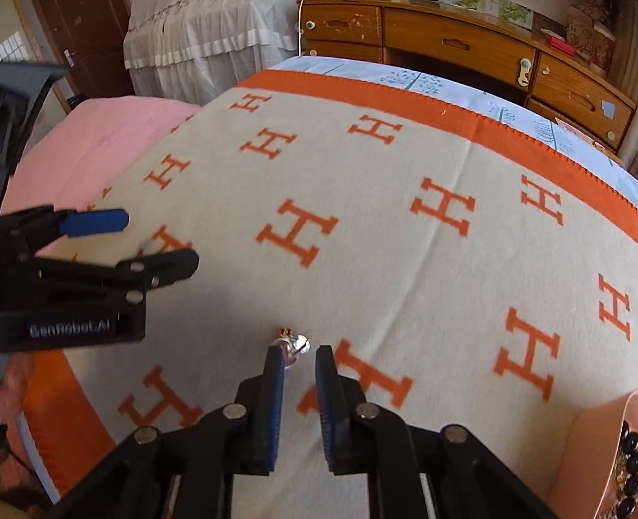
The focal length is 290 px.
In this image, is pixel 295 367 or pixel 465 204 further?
pixel 465 204

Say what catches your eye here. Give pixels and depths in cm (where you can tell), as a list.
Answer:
- black bead bracelet [632, 470]
- earring [294, 343]: 14.8 cm
- orange jewelry box [603, 456]

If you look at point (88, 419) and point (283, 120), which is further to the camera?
point (283, 120)

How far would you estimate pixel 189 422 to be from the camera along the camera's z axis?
0.430 feet

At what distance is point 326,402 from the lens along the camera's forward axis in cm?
8.5

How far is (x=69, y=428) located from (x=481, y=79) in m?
1.125

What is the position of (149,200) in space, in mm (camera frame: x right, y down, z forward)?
(-160, -58, 241)

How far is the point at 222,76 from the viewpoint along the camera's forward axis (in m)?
1.163

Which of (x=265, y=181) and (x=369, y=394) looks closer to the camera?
(x=369, y=394)

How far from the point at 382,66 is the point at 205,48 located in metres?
1.151

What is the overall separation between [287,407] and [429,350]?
8.1 centimetres

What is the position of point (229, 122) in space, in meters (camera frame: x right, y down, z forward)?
(-0.102, -0.164, 0.306)

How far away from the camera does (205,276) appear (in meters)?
0.185

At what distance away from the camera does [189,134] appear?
0.995 ft

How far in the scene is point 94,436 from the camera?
0.400ft

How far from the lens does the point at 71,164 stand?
2.067 feet

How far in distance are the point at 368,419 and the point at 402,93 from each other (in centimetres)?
36.1

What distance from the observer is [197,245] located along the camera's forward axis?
0.661 feet
